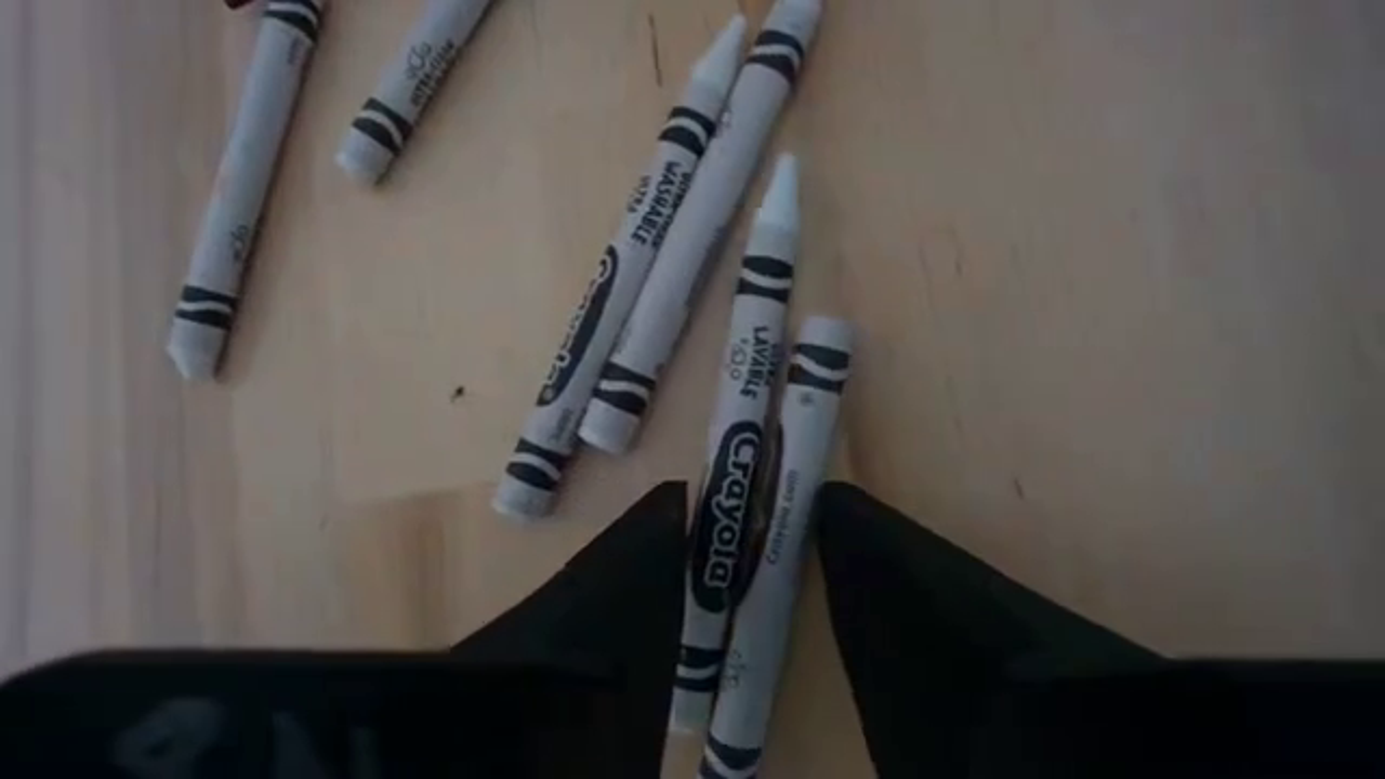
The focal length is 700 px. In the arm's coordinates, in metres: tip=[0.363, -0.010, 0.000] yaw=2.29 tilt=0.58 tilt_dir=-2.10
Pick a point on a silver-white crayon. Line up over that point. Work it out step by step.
Silver-white crayon: at (204, 314)
Spot straight below the gripper: (761, 518)
Gap right in the picture: about -0.102 m
Gap up in the picture: about 0.038 m
Picture right, in the arm's axes = (cos(yaw), sin(yaw)) = (cos(2.29), sin(2.29)) = (-0.659, 0.752)
Picture up, in the arm's axes = (-sin(yaw), cos(yaw)) = (-0.752, -0.659)
Move = gap right * picture right + gap up * picture up = -0.102 * (-0.659, 0.752) + 0.038 * (-0.752, -0.659) = (0.039, -0.102) m
Goal = tip + move = (0.363, -0.010) + (0.039, -0.102) = (0.402, -0.112) m
Length of the move = sqrt(0.039^2 + (-0.102)^2) = 0.109 m
Already lined up (within 0.02 m)? 0.109 >= 0.02, so no
